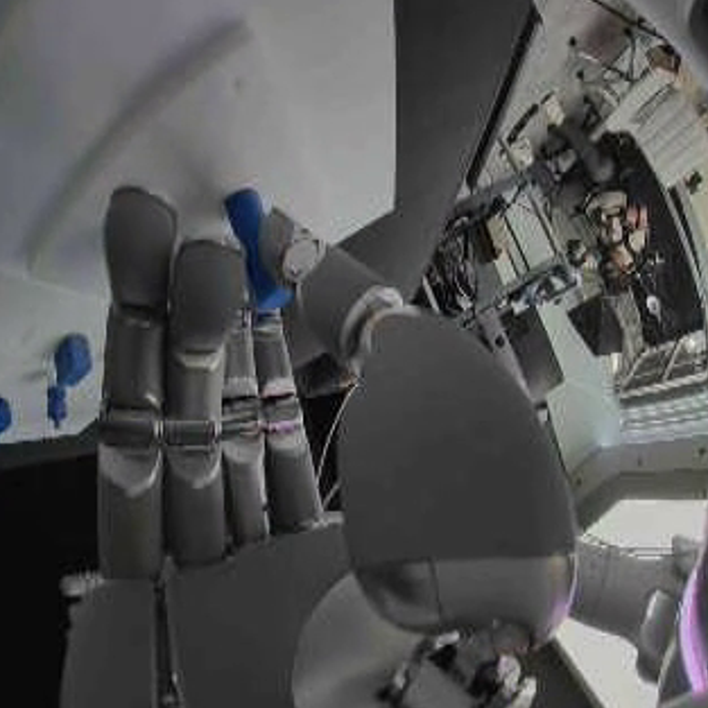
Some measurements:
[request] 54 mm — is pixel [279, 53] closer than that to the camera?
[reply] No
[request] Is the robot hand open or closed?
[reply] It is partly closed, with the thumb brought in toward the fingers.
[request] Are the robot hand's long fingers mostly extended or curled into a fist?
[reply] Mostly extended
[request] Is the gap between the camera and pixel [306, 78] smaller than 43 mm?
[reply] No
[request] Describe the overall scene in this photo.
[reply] A grey robotic hand with jointed fingers reaches over a pale surface, with a blue object by its thumb and a few more blue pieces at the left. On the right, the background shows a cluttered room with cables, equipment and a dark table holding assorted items.
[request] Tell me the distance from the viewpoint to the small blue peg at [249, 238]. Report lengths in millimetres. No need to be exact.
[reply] 124 mm
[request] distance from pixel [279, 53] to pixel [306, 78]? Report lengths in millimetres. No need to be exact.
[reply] 17 mm
